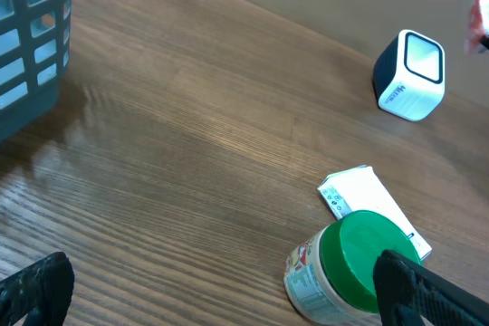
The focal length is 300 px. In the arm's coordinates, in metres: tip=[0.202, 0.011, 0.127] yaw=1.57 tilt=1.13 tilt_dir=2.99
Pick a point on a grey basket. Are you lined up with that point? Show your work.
Grey basket: at (2, 37)
Going straight down, the gripper lands: below the image
Offset right in the image ≈ -0.128 m
Offset up in the image ≈ 0.135 m
Image right, in the arm's axes = (cos(yaw), sin(yaw)) = (cos(1.57), sin(1.57)) = (0.001, 1.000)
Image up, in the arm's axes = (-sin(yaw), cos(yaw)) = (-1.000, 0.001)
Move = offset right × image right + offset up × image up = -0.128 × (0.001, 1.000) + 0.135 × (-1.000, 0.001) = (-0.135, -0.128) m
Target = tip + move = (0.202, 0.011) + (-0.135, -0.128) = (0.067, -0.117) m
Length of the move = √((-0.135)² + (-0.128)²) = 0.186 m
Lined up (within 0.02 m)? 0.186 ≥ 0.02, so no
